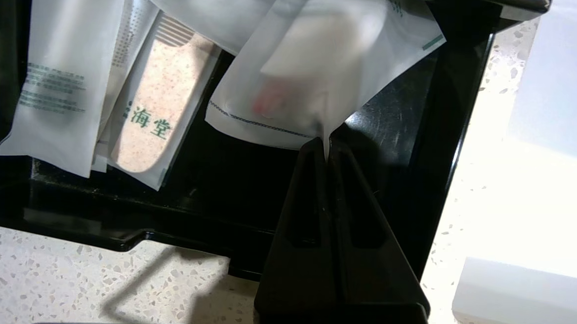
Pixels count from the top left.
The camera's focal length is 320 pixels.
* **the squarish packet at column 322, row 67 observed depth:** 0.132 metres
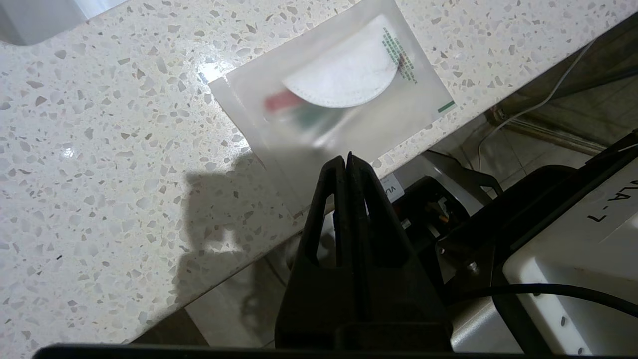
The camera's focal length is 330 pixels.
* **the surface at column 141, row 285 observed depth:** 0.141 metres
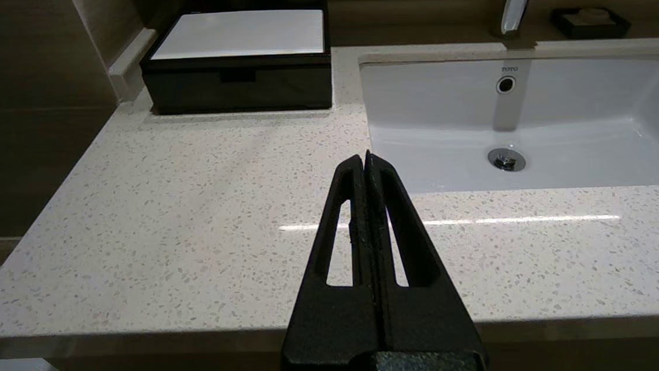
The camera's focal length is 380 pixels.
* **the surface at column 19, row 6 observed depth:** 0.409 metres
